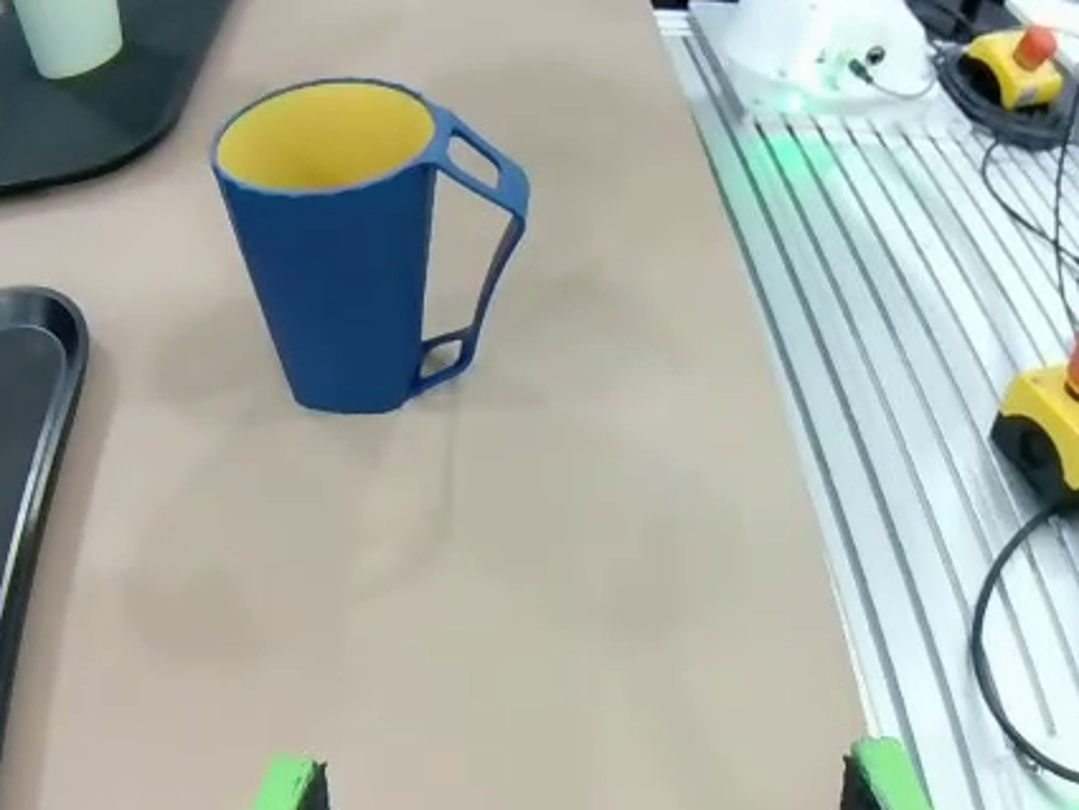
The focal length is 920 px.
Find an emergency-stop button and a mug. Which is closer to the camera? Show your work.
Emergency-stop button: pixel (1077, 402), depth ~ 51.5 cm
Mug: pixel (356, 252), depth ~ 28.5 cm
Depths: 28.5 < 51.5
Closer to the camera: mug
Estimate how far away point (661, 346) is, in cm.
39.7
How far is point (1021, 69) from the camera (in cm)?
79.3
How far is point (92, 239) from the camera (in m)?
0.417
